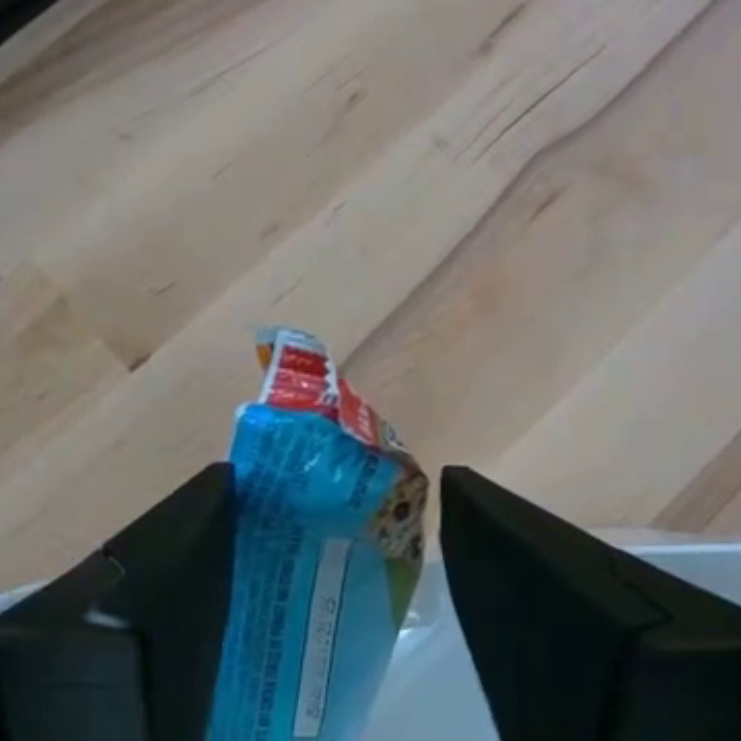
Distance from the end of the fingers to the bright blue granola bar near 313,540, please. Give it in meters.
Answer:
It measures 0.009 meters.
